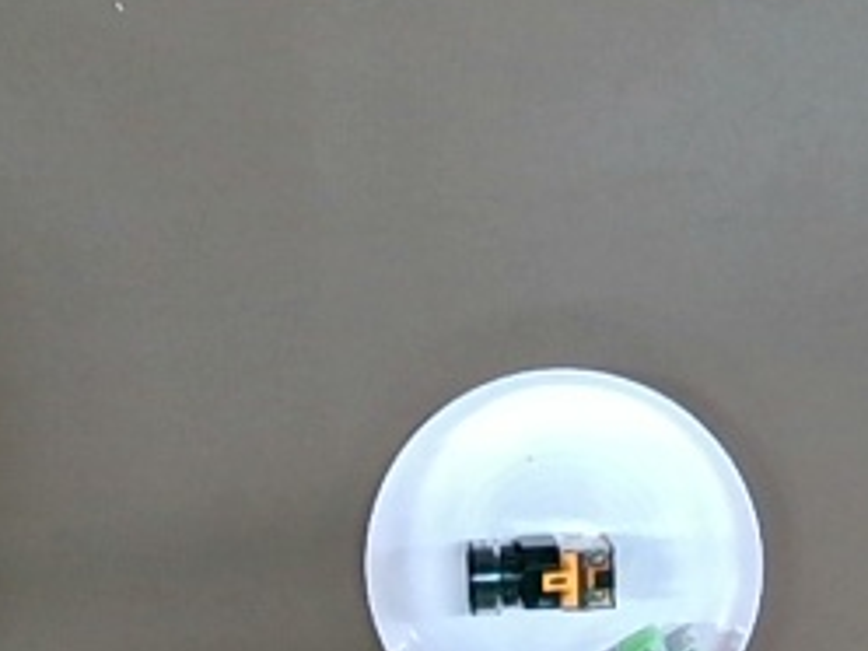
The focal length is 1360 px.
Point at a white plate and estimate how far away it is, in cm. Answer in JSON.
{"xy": [544, 449], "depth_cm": 64.1}
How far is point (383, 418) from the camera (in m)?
0.646
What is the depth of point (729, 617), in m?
0.635
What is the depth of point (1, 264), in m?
0.647
